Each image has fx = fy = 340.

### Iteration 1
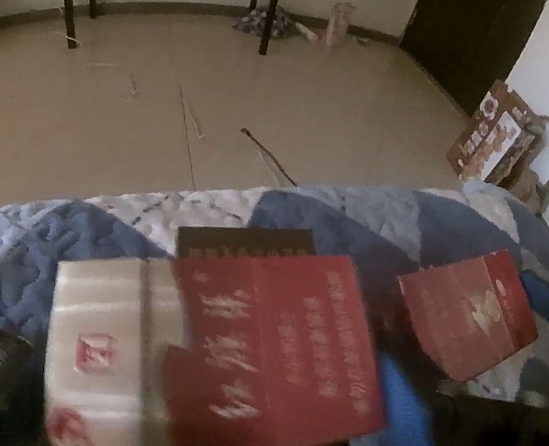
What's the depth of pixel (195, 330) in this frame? 7.7cm

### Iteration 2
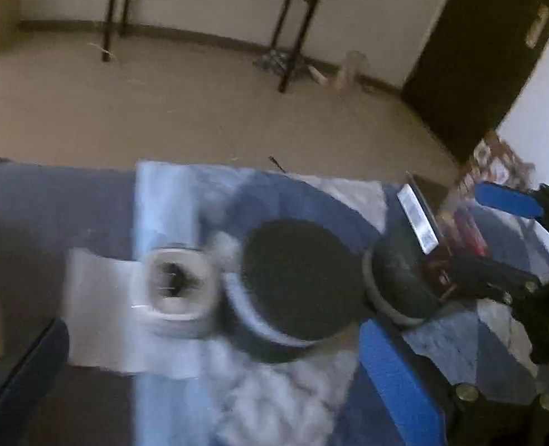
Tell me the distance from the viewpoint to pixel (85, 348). 14.6cm
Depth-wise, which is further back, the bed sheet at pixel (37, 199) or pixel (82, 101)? Pixel (82, 101)
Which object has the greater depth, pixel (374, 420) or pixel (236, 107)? Pixel (236, 107)
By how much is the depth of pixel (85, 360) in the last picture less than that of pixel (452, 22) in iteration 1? 131.1cm
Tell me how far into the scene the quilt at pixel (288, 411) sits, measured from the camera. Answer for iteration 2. 16.6cm

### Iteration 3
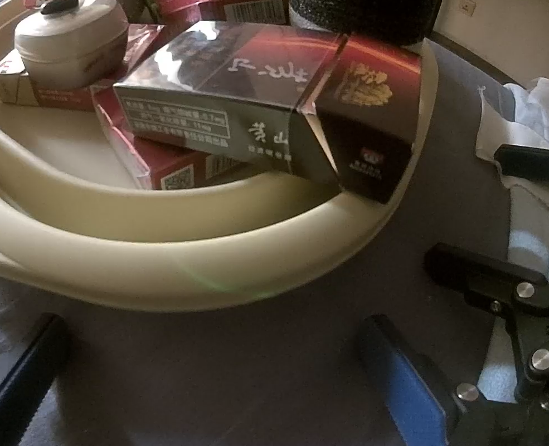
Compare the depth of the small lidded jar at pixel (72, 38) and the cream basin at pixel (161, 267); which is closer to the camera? The cream basin
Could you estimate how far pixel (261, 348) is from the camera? 10.7cm

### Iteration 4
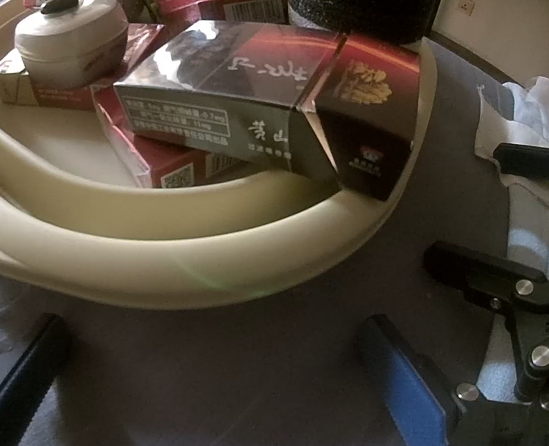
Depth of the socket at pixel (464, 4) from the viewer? 131.4cm
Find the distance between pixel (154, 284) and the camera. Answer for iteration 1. 8.2cm
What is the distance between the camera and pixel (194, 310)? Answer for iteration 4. 10.8cm

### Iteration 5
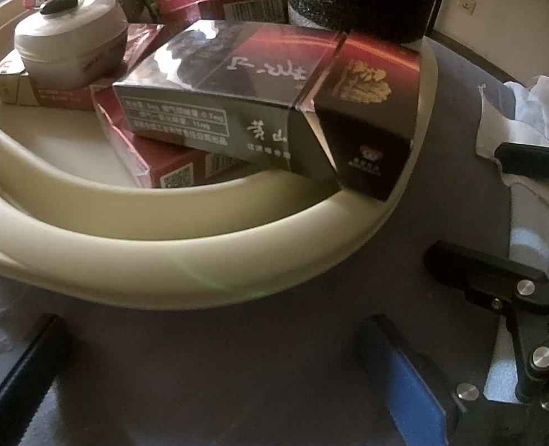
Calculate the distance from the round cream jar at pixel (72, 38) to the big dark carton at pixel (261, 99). 7.6cm
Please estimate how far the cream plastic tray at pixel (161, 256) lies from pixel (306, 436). 7.6cm
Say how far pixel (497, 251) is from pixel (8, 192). 20.4cm
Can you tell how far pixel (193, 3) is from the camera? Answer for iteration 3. 12.4cm
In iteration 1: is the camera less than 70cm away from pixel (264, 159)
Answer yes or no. No
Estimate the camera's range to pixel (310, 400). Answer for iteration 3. 10.1cm
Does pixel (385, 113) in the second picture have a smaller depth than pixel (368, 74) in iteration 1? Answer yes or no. No
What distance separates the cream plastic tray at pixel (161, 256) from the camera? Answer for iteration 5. 6.6cm
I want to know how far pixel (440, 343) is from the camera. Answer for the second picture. 23.0cm
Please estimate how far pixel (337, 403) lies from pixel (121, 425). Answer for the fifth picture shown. 6.9cm
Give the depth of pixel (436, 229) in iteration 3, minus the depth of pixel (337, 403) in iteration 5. 4.2cm
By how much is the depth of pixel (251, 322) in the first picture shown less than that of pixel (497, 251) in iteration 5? 5.9cm
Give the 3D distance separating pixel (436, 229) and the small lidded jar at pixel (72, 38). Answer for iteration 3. 16.6cm
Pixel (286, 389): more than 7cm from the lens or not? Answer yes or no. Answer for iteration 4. Yes
